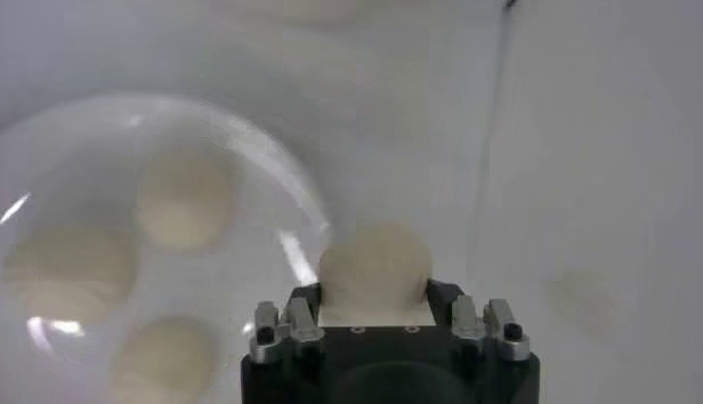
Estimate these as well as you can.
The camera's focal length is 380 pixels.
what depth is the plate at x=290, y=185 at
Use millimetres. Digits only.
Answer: 374
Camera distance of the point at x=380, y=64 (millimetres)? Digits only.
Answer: 436
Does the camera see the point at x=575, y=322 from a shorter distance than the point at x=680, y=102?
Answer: Yes
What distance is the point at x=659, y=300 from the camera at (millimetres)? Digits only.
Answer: 574
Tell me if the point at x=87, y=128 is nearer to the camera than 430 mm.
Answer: Yes
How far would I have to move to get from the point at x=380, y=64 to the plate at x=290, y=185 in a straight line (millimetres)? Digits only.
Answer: 182
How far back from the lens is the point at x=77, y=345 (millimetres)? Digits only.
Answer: 315
